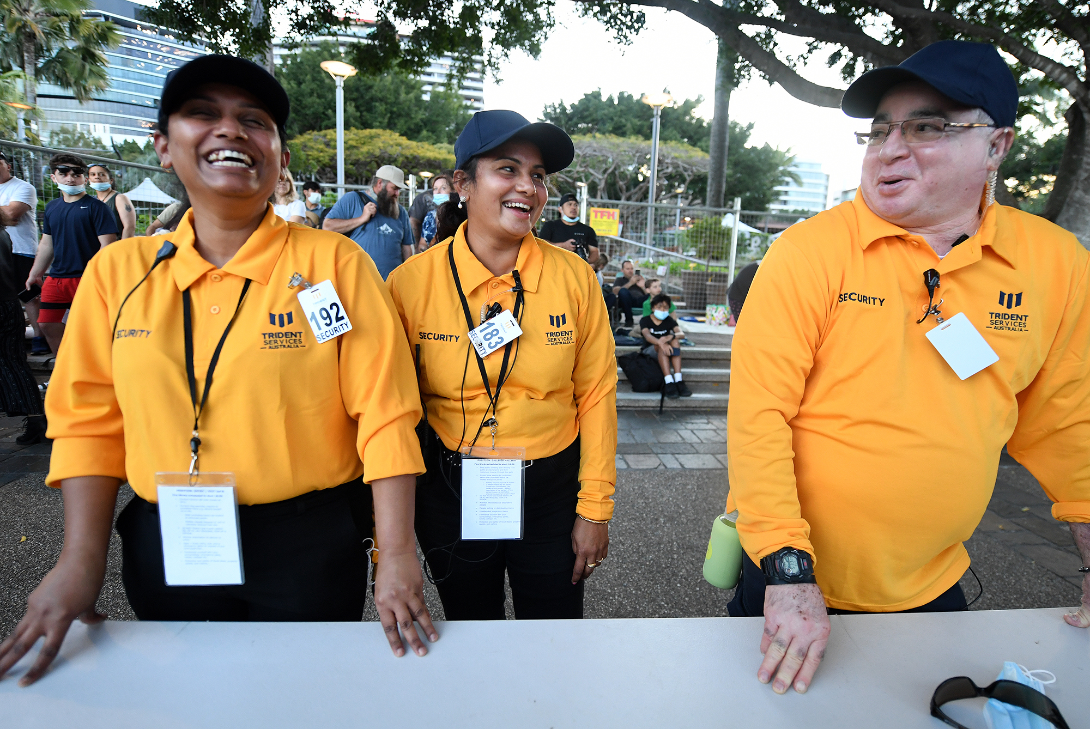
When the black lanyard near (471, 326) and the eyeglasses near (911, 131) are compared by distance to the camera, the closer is the eyeglasses.
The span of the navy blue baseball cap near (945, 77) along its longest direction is 23.2 cm.
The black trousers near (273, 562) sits 102.1 cm from the camera.
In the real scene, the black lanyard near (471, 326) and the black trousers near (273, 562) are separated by 50.2 cm, point to point.
